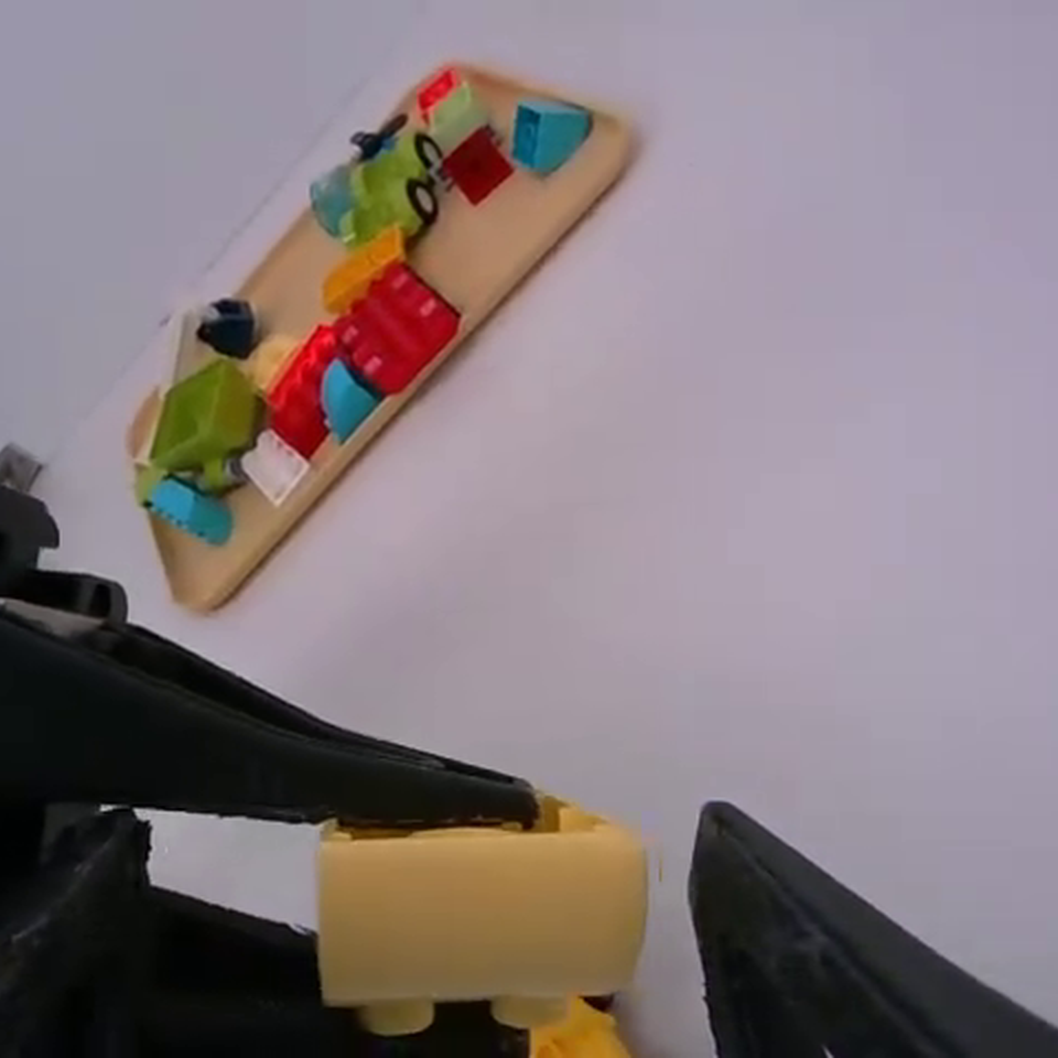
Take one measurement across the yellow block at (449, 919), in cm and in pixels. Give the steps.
Physical span ≈ 3.3 cm
Edge pixels: (318, 927), (644, 908)
Span in pixels = sqrt((644 - 318)^2 + (927 - 908)^2) = 327 px
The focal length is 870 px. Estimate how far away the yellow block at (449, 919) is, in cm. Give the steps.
Depth = focal length * physical span / span in pixels = 870 * 3.3 / 327 = 8.8 cm
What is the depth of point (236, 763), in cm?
10.2
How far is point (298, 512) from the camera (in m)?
0.500
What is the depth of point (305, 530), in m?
0.498
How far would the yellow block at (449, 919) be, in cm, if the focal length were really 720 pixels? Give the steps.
Depth = focal length * physical span / span in pixels = 720 * 3.3 / 327 = 7.3 cm
